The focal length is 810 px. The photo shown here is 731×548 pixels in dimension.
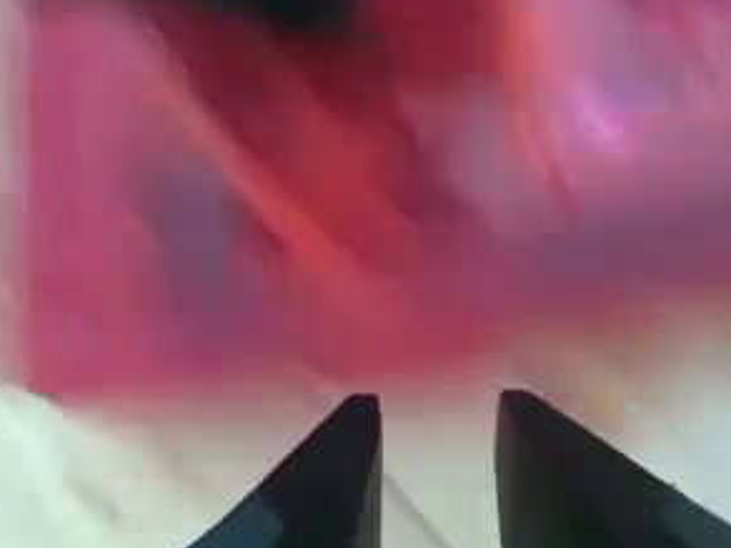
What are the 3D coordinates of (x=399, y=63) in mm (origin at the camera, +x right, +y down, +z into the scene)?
(10, -63, 245)

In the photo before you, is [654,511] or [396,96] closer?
[654,511]

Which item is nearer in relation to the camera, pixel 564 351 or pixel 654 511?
pixel 654 511

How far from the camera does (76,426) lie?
0.900 ft

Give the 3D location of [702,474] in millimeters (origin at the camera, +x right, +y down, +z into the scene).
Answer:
(82, 49, 199)

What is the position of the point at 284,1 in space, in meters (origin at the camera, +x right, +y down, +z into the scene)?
(-0.020, -0.065, 0.194)

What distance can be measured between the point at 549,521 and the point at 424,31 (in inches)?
7.46

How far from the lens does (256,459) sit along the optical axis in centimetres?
25.1

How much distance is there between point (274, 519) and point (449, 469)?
0.520ft

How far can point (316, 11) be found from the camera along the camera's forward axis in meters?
0.200

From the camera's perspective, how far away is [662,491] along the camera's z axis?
0.074 metres

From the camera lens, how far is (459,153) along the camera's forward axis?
233 mm

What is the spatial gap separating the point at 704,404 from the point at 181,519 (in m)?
0.159

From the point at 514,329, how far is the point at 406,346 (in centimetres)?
3.1

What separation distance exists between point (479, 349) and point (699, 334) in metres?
0.056

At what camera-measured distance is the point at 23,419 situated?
280mm

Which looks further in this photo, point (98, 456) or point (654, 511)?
point (98, 456)

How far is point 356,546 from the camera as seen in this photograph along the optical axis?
0.081m

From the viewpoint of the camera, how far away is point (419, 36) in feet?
0.806

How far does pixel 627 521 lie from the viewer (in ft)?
0.225

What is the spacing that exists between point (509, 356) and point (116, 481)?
138mm
